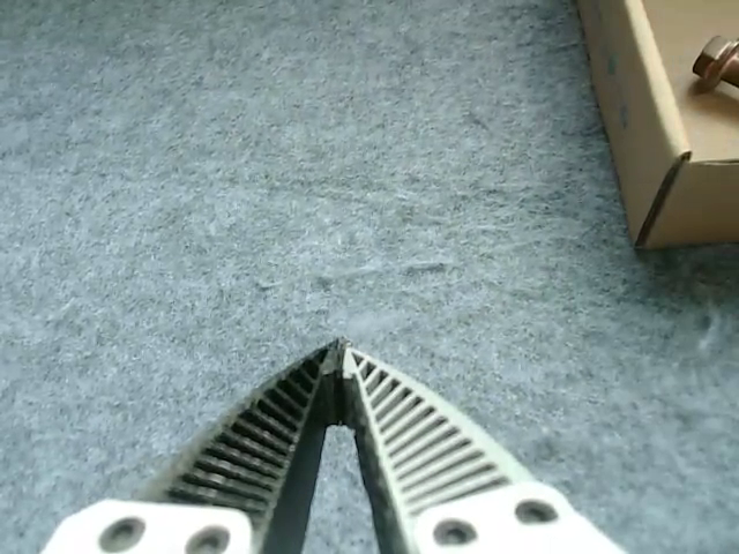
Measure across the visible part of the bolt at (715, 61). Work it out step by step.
Physical size ≈ 1.7 cm
Edges: (715, 37), (715, 87)
Size in pixels = 87 − 37 = 50 px
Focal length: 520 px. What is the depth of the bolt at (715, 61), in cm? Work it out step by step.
Distance from the camera = focal length × physical size / size in pixels = 520 × 1.7 / 50 = 17.7 cm
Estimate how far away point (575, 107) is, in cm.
21.3
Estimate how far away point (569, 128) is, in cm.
20.9
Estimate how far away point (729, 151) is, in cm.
18.5
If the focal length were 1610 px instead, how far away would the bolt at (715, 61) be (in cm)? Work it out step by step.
Distance from the camera = focal length × physical size / size in pixels = 1610 × 1.7 / 50 = 54.7 cm
